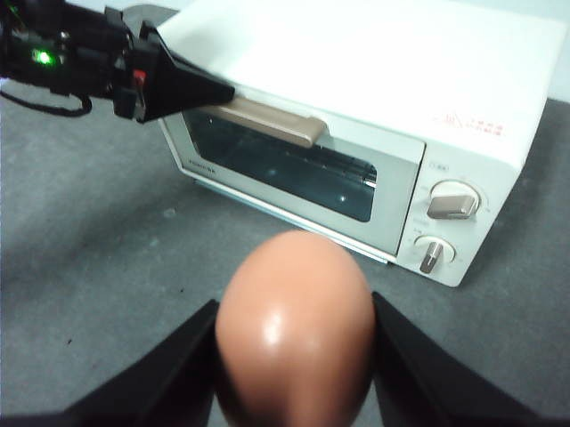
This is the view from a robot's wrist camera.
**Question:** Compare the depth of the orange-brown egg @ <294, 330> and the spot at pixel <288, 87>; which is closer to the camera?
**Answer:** the orange-brown egg @ <294, 330>

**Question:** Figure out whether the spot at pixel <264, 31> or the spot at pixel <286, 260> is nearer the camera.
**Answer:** the spot at pixel <286, 260>

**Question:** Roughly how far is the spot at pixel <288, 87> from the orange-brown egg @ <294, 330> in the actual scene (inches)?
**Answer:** 11.0 inches

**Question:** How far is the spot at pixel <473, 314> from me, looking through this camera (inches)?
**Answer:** 16.4 inches

